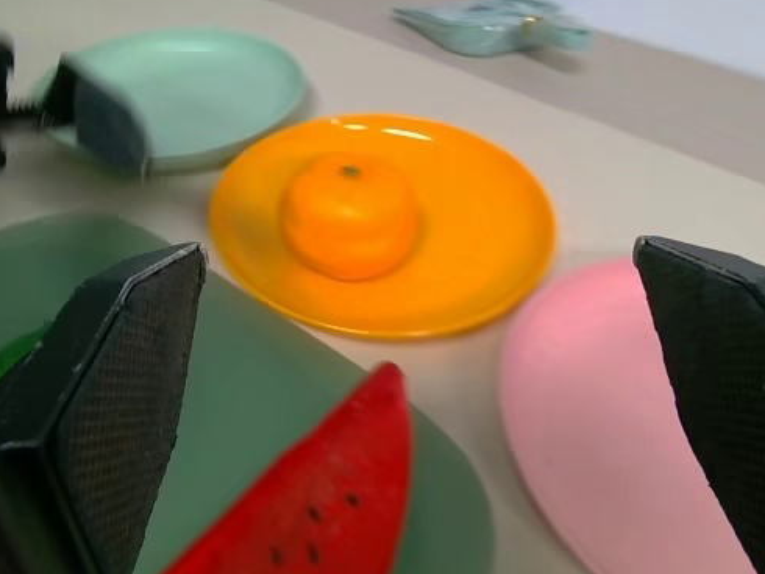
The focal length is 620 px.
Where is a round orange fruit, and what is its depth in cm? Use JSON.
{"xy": [348, 212], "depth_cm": 30.1}
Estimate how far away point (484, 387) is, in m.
0.28
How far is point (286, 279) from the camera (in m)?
0.32
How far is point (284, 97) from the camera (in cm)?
48.1
